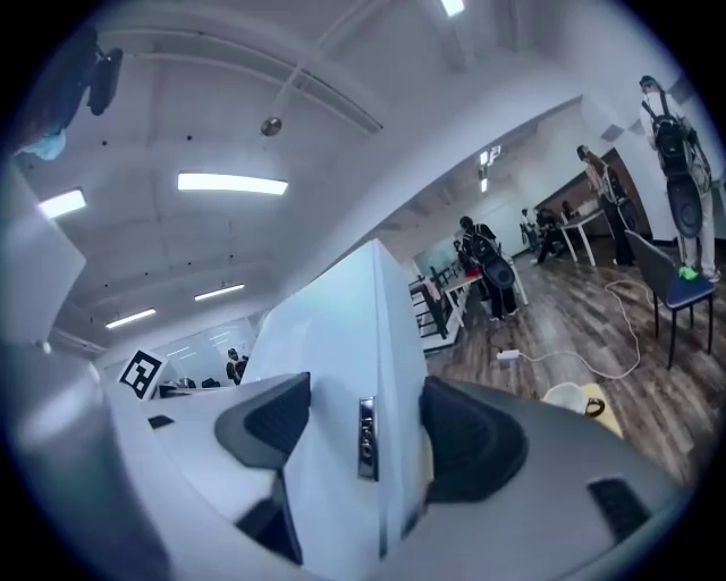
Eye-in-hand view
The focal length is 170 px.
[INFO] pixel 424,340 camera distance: 111 in
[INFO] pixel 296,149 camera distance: 80 in
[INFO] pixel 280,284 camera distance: 189 in
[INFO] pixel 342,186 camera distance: 109 in
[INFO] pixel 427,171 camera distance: 77 in
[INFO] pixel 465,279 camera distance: 104 in
